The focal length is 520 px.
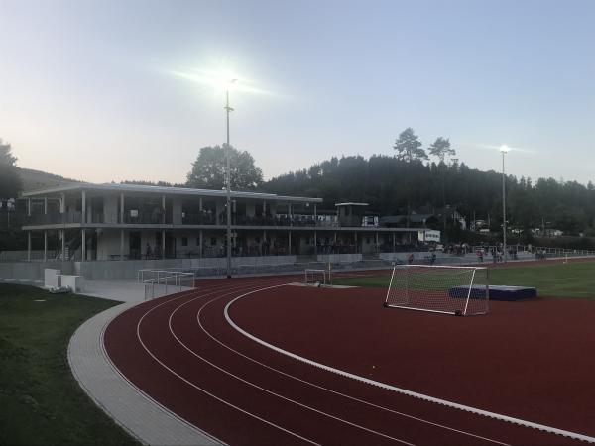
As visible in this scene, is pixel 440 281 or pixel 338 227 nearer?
pixel 440 281

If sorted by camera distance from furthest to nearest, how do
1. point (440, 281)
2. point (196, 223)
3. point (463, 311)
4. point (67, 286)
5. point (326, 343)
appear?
point (196, 223), point (440, 281), point (67, 286), point (463, 311), point (326, 343)

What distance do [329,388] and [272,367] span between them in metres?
2.21

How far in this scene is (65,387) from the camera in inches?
422

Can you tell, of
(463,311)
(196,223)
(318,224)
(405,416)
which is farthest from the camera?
(318,224)

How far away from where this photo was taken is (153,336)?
16.8m

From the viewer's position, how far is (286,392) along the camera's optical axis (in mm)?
10273

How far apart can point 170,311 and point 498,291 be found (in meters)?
15.7

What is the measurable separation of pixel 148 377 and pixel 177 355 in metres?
2.22

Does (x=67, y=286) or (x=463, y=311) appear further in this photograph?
(x=67, y=286)

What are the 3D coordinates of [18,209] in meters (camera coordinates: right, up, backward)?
(-40.15, 1.93, -75.06)

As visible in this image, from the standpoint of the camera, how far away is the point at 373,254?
5966 cm

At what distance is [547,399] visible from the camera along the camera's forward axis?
9.61m

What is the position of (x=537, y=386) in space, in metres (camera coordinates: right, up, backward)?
(4.86, -3.29, -10.54)

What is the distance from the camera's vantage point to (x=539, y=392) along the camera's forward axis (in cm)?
1007

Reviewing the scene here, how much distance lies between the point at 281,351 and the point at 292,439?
645 centimetres

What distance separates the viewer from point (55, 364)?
511 inches

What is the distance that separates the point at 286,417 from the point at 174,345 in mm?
7340

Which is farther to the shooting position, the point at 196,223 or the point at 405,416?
the point at 196,223

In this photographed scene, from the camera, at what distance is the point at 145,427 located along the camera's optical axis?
8.34 m

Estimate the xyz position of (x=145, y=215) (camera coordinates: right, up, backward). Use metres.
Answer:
(-12.35, 0.60, -42.34)

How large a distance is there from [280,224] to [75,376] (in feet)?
134

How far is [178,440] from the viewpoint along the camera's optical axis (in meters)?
7.80
